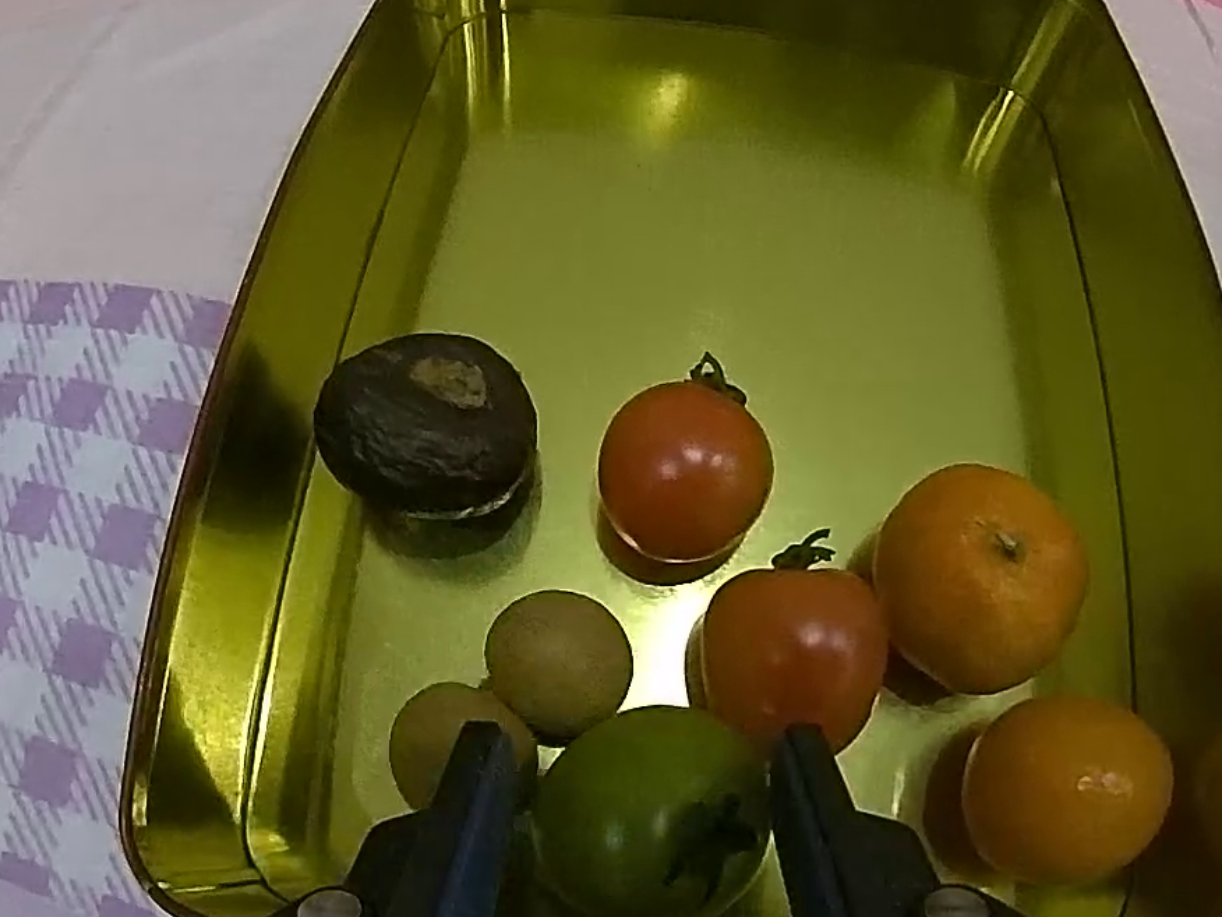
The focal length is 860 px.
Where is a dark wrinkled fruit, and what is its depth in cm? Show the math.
Position in the image: (426, 420)
Opposite edges: (314, 426), (536, 426)
Size in pixels = 536 − 314 = 222 px
Real size ≈ 3.9 cm
Depth = focal length × real size / size in pixels = 860 × 3.9 / 222 = 15.1 cm
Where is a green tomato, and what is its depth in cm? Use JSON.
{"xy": [650, 810], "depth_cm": 11.0}
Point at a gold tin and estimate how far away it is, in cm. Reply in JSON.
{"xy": [1179, 250], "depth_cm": 14.7}
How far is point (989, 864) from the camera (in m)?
0.14
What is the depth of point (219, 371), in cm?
11.7
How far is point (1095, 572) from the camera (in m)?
0.17
